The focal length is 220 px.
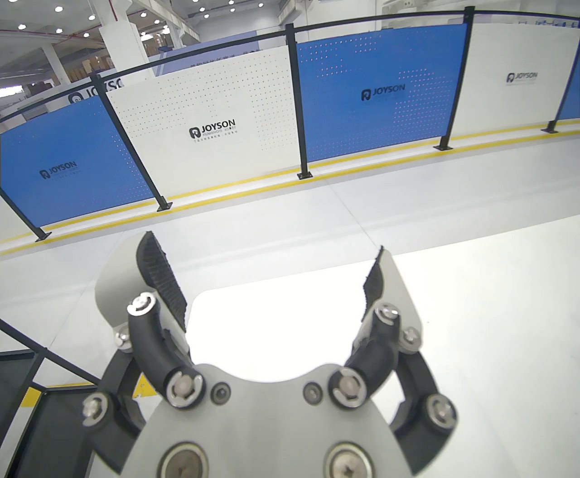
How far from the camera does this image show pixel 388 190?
1728 millimetres

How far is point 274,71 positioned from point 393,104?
109.6 cm

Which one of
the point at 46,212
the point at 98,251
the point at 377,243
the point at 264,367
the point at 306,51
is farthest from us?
the point at 46,212

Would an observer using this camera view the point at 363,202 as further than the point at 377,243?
Yes

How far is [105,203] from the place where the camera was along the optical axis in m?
2.164

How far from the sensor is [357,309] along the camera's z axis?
38.8 centimetres

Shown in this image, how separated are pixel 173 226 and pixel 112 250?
22.11 inches

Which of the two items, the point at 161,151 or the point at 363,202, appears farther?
the point at 161,151

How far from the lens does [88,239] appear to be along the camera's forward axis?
2.035 meters

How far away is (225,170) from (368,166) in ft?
4.518

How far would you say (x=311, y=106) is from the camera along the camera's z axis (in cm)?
180.9

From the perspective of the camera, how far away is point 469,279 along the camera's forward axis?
387mm

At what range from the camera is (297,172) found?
2.180 metres

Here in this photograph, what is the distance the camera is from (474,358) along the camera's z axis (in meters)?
0.295

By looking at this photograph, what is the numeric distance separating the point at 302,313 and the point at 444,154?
242.3 centimetres

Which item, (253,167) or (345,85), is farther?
(253,167)

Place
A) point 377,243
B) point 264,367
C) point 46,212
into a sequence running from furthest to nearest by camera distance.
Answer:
point 46,212
point 377,243
point 264,367

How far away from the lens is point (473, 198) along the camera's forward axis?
148.6cm

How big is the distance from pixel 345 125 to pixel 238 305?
80.53 inches

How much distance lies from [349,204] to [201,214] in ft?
4.240

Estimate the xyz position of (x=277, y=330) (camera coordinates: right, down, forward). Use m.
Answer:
(0.004, 0.157, 0.381)

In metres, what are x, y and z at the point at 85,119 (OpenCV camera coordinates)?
(-1.548, -1.003, 1.657)

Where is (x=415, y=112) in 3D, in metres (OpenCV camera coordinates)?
(1.312, -1.205, 1.931)
